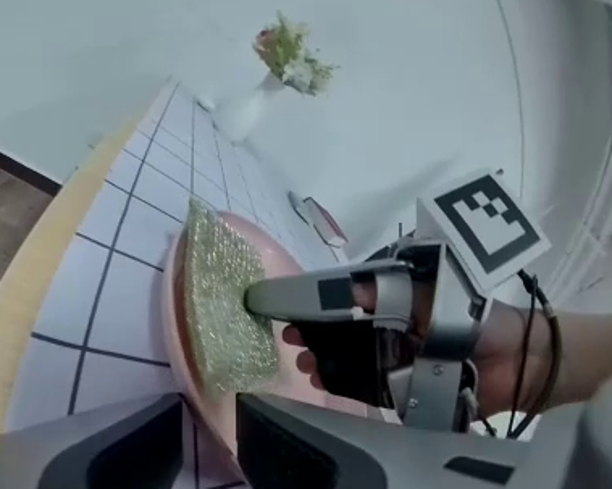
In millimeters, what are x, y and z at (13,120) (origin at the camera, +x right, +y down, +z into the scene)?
(-1015, -546, 442)

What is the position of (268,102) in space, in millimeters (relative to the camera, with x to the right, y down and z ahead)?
(-75, -367, 595)

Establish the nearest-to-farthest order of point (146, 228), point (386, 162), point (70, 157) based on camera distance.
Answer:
point (146, 228), point (70, 157), point (386, 162)

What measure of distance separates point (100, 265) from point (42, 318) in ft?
0.159

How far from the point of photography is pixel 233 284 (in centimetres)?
16.2

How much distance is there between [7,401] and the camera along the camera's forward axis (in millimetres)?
30

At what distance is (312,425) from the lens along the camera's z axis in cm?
7.3

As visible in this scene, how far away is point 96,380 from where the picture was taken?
68 mm

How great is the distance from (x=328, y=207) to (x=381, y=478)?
128.4cm

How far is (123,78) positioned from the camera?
59.4 centimetres

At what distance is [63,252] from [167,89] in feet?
1.895

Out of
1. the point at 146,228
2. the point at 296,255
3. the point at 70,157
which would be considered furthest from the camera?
the point at 70,157

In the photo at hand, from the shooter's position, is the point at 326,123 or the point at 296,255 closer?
the point at 296,255

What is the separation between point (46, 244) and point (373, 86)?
3.814ft

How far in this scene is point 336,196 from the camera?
1.273 metres

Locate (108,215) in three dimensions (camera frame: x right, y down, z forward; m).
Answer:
(-0.130, -0.024, 0.129)

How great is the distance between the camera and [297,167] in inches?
43.01

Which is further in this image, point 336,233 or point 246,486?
point 336,233

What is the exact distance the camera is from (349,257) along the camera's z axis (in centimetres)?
165.2

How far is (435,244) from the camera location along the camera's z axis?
5.23 inches

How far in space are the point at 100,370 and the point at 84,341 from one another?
0.63 inches

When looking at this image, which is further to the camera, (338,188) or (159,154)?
(338,188)

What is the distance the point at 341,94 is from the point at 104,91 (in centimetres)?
87.5
